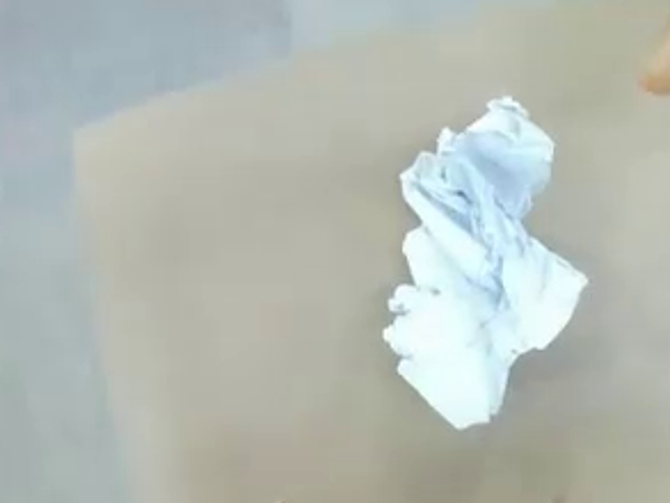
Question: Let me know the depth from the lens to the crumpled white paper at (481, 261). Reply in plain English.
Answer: Relative to the camera, the crumpled white paper at (481, 261) sits at a depth of 209 millimeters.

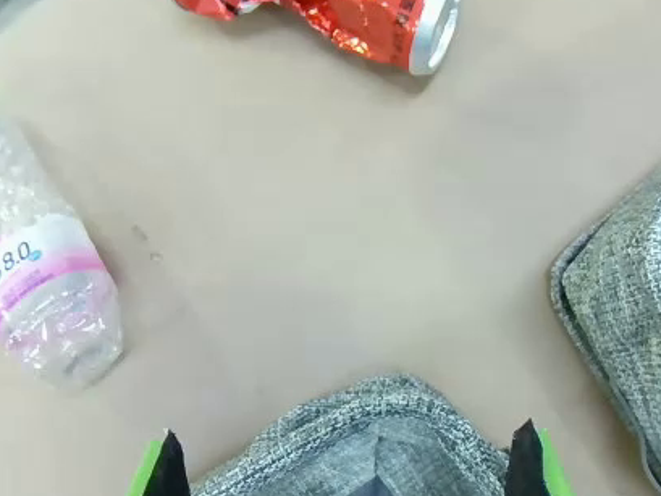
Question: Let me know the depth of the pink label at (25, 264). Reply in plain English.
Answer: Relative to the camera, the pink label at (25, 264) sits at a depth of 212 millimeters.

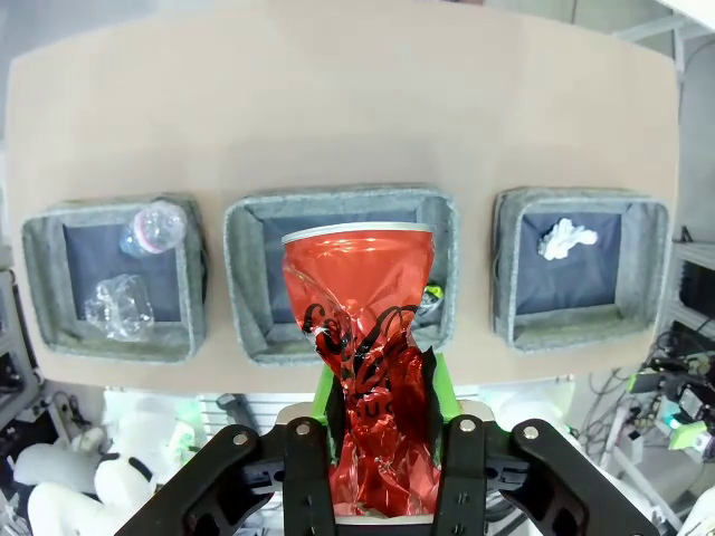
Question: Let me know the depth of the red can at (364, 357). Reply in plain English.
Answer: Relative to the camera, the red can at (364, 357) sits at a depth of 130 millimeters.

